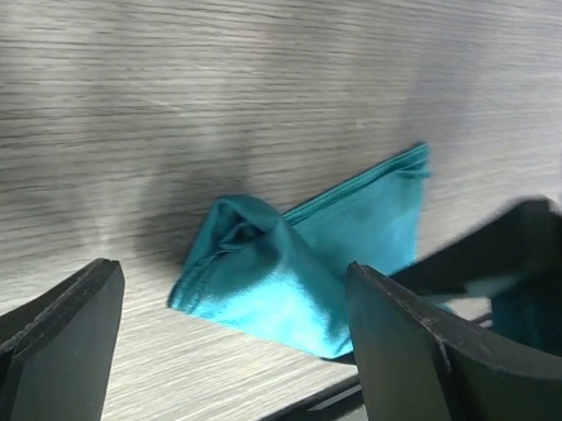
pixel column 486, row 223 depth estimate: 17.8 centimetres
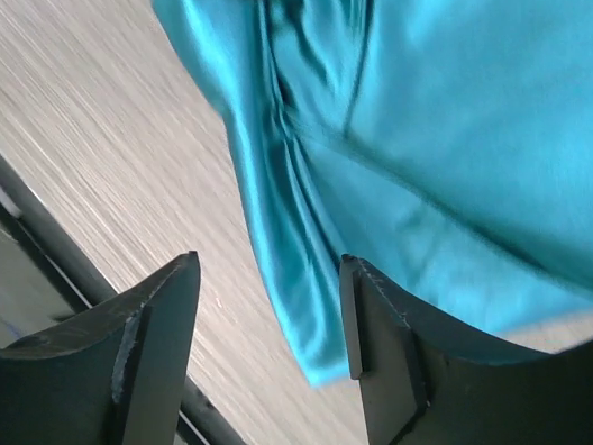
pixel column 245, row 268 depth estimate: 25.8 centimetres
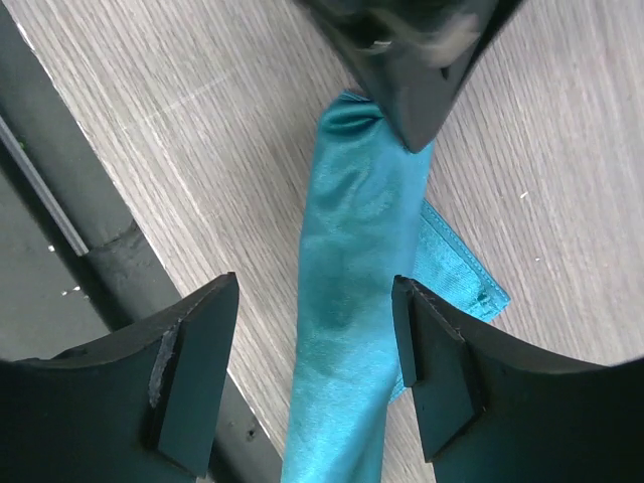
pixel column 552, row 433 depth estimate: 5.5 centimetres
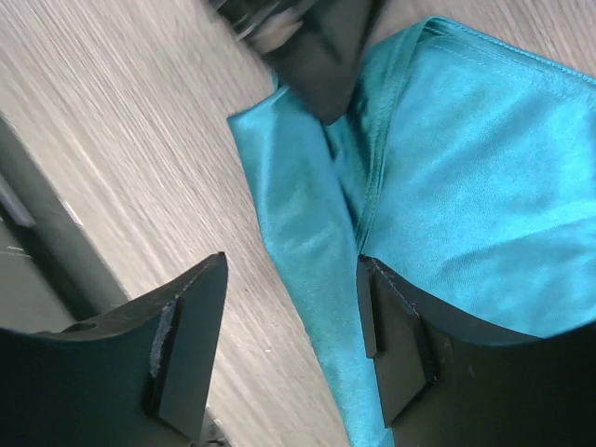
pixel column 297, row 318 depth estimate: 22.3 centimetres
